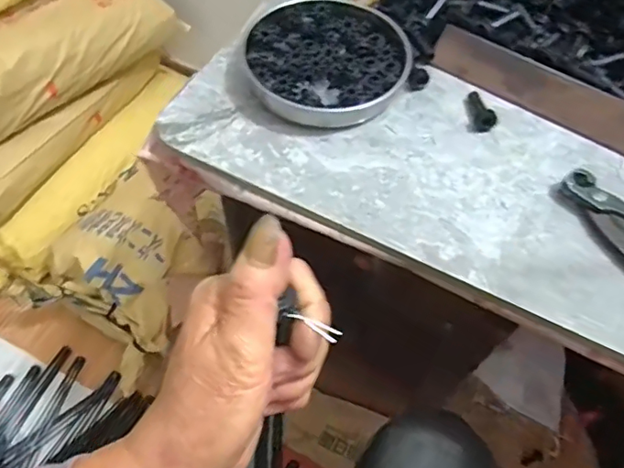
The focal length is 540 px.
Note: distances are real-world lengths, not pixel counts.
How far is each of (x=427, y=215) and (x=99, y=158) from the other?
1.028 m

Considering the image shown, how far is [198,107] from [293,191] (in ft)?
0.390

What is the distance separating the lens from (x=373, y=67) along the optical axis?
474 mm

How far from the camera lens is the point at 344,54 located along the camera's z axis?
0.478 metres

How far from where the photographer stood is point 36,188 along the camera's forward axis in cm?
112.1

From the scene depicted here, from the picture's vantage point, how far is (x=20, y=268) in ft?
3.811

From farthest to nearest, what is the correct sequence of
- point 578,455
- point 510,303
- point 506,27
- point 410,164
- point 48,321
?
1. point 48,321
2. point 578,455
3. point 506,27
4. point 410,164
5. point 510,303

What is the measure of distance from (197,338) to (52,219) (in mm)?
1084

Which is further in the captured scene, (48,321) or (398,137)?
(48,321)

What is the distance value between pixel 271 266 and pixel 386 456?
0.359 meters

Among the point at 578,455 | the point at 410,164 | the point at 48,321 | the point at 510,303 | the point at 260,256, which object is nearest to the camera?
the point at 260,256

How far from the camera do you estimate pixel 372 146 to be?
0.442 meters

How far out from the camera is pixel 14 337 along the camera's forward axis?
1194 mm

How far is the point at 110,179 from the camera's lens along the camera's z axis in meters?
1.254

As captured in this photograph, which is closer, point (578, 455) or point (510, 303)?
point (510, 303)

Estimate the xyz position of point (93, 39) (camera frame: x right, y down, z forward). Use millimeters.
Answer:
(-439, -391, 1080)

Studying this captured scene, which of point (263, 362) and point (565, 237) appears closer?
point (263, 362)

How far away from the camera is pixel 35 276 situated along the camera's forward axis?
1177 mm

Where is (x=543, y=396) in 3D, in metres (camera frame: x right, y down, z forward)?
(0.437, 0.305, 1.042)

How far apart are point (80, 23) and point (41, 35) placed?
86mm

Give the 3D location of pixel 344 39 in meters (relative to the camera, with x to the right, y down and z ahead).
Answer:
(0.030, -0.174, 0.486)

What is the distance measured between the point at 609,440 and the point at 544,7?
2.948 ft

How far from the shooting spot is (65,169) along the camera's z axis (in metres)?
1.207
